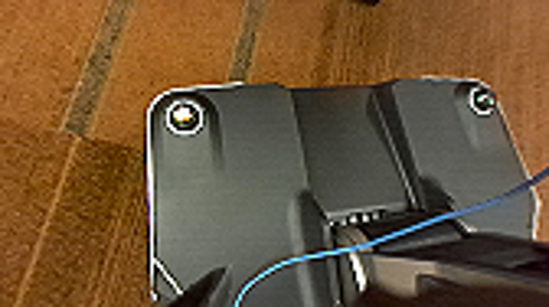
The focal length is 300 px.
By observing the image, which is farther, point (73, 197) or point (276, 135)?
point (73, 197)

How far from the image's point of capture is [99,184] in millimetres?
650

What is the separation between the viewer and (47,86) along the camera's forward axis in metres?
0.66

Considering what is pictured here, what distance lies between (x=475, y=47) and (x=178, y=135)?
1.03 m

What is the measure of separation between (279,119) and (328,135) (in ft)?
0.32

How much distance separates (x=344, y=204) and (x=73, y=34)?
72.4cm

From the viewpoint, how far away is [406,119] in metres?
0.52

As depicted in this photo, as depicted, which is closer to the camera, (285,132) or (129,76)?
(285,132)

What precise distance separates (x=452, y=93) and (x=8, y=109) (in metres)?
0.91

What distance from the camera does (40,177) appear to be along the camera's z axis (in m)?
0.63

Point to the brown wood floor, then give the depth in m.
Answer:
(73, 204), 0.634 m

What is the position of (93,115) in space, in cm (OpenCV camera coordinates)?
(-41.0, -8.6, 67.1)

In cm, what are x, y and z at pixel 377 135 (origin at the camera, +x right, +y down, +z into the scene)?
(17.8, -3.1, 51.2)

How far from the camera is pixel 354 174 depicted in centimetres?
49.4

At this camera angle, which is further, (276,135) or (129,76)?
(129,76)

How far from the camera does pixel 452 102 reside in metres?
0.54

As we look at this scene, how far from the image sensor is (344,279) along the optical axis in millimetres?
366

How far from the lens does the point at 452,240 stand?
1.131ft
